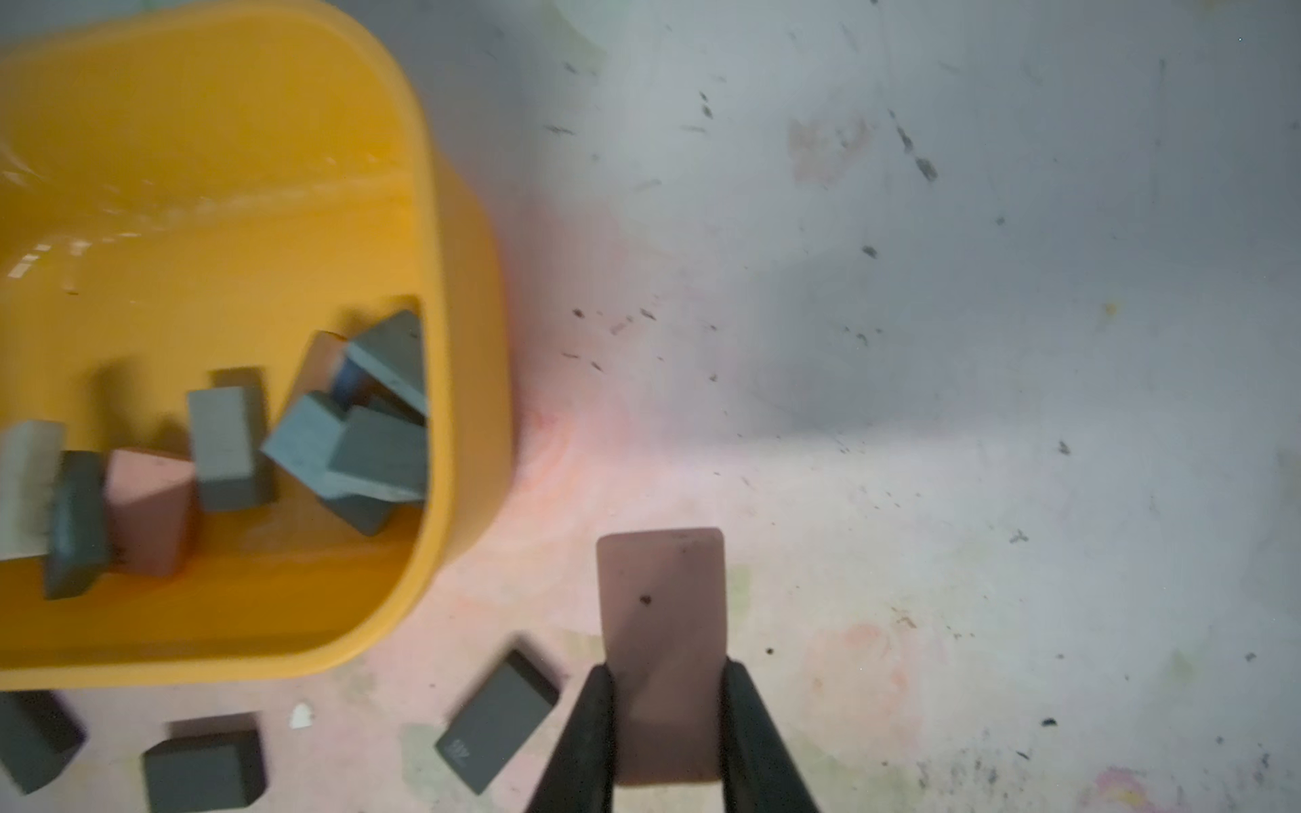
Check this for me: is the black eraser @ [517, 696] wider than 5 centimetres? Reply YES or NO. -> NO
In the picture, would the black eraser @ [517, 696] be moved right or left to get to the dark grey eraser @ [205, 772]? -> Left
Which way along the image's horizontal axis does the pink eraser @ [151, 478] need to go to meet the black eraser @ [517, 696]? Reply with left or right. -> Right
To get to the blue eraser @ [377, 467] in this view, which way must the pink eraser @ [151, 478] slide, left or right? -> Right
Tell me whether the pink eraser @ [151, 478] needs to go down or up in the image to reach the dark grey eraser @ [205, 772]. -> Down
